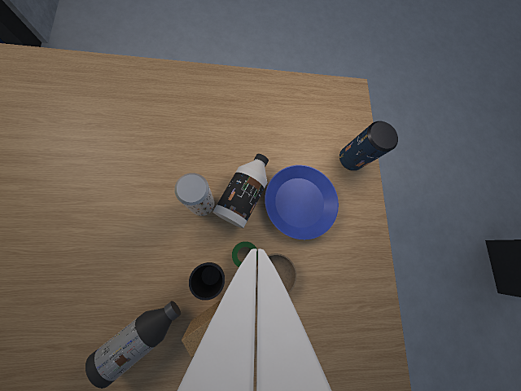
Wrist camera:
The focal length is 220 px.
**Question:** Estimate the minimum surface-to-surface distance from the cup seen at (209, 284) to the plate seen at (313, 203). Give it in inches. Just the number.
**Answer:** 5.4

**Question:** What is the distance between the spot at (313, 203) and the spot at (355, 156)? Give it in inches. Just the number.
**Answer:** 5.4

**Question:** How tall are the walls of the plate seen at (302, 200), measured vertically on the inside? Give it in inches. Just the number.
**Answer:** 0.7

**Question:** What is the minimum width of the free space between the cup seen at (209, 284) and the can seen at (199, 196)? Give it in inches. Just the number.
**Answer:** 3.6

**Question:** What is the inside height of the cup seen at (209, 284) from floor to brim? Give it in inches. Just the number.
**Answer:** 2.8

